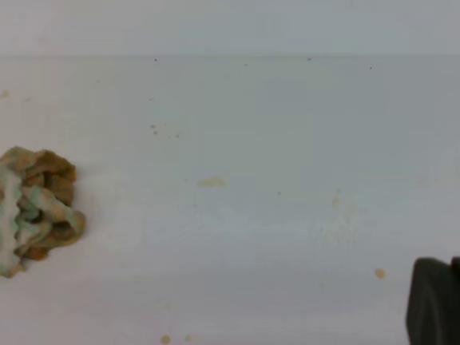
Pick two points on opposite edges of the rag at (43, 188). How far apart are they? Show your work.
Physical size ≈ 7.9 cm
Edges: (43, 150), (43, 259)
Apparent size = 259 - 150 = 109 px
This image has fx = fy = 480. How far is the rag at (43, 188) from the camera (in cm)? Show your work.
Distance from the camera = focal length × physical size / apparent size = 480 × 7.9 / 109 = 34.8 cm
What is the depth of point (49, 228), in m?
0.334
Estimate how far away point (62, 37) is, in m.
0.572
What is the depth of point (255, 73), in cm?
56.4
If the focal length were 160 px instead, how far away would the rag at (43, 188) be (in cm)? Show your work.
Distance from the camera = focal length × physical size / apparent size = 160 × 7.9 / 109 = 11.6 cm
